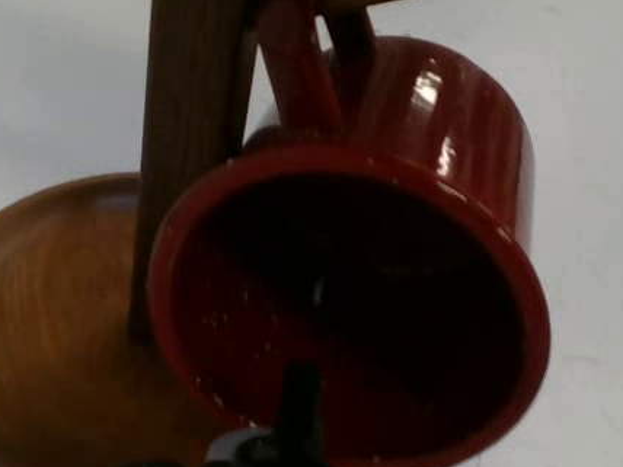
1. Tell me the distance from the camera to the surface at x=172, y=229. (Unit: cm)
21.7
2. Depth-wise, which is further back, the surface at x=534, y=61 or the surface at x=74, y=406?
surface at x=534, y=61
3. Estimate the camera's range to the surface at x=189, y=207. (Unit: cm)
21.3
